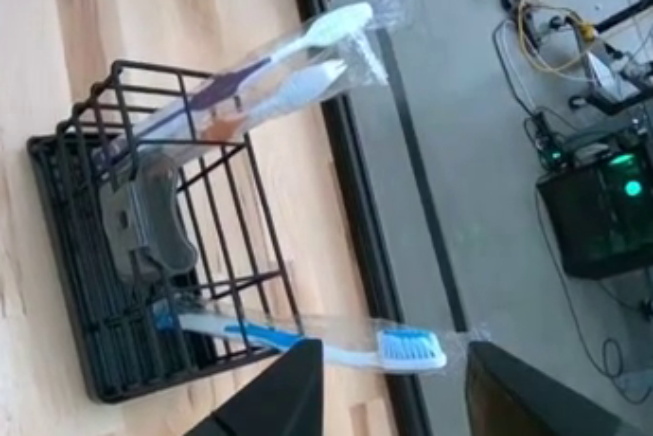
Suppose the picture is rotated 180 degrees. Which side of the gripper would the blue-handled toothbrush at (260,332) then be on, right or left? right
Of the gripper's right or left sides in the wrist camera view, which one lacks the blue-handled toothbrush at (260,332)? right
